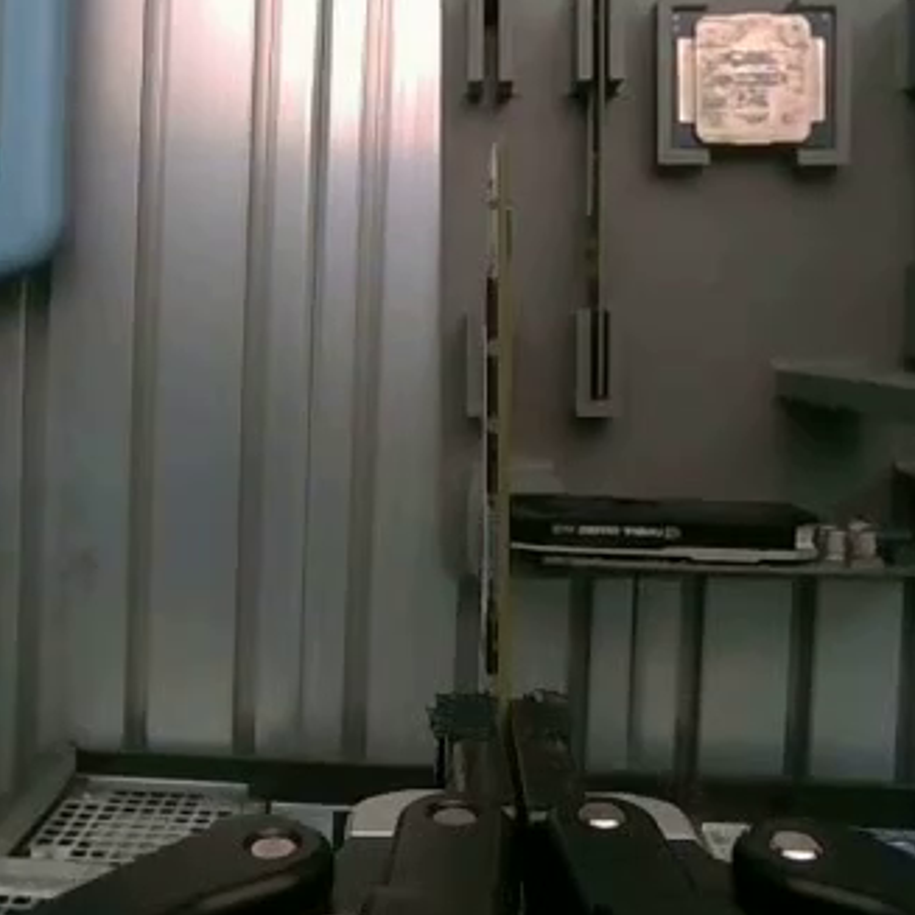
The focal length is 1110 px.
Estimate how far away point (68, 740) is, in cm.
39.5
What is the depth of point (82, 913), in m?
0.086
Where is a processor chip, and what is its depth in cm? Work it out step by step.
Pixel: (759, 62)
Opposite edges: (695, 79), (824, 79)
Apparent span = 824 - 695 = 129 px
Actual span ≈ 4.3 cm
Depth = focal length * actual span / apparent span = 1110 * 4.3 / 129 = 37.0 cm
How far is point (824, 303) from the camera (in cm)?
38.2
